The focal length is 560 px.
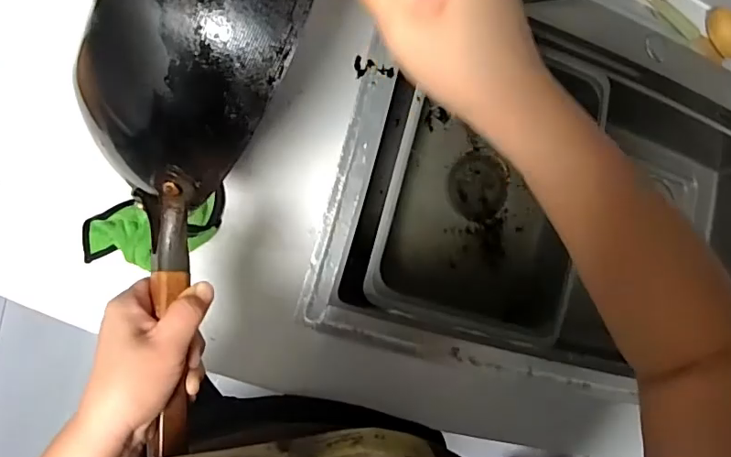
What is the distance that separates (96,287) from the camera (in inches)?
20.53

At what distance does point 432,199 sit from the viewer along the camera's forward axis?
2.336 ft

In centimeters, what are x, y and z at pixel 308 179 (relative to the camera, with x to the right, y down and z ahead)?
(-5.7, -4.9, 55.8)

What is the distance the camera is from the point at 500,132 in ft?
0.819

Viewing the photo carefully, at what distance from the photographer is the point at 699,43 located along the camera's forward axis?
2.037 feet

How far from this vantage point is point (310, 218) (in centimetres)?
55.4

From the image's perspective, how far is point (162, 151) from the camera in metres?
0.312

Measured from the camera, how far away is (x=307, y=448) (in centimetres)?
26.4

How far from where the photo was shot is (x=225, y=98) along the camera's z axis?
288 millimetres

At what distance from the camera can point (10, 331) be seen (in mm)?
1294

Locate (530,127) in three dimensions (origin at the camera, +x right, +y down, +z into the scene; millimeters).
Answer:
(75, -44, 244)

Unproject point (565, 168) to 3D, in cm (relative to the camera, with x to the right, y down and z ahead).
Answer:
(9.4, -2.7, 25.2)
